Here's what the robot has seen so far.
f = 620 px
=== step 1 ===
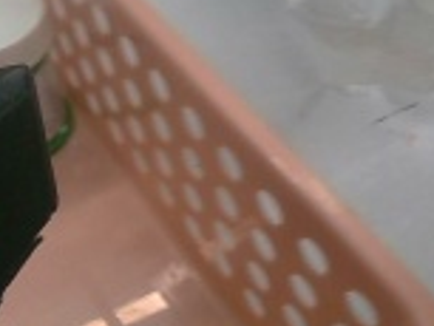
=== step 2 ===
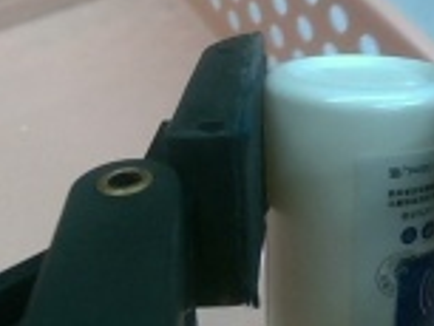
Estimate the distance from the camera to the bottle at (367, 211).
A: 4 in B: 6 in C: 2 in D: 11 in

A

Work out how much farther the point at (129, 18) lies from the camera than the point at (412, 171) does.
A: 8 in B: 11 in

A

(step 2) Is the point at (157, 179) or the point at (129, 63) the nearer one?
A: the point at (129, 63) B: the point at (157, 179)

B

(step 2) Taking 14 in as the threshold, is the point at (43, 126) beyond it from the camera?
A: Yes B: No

B

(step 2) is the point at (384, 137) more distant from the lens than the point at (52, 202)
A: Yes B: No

B

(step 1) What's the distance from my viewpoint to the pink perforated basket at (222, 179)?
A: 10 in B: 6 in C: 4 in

B

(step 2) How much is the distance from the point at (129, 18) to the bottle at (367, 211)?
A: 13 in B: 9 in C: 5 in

B

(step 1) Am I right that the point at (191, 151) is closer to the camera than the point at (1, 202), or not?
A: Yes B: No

B

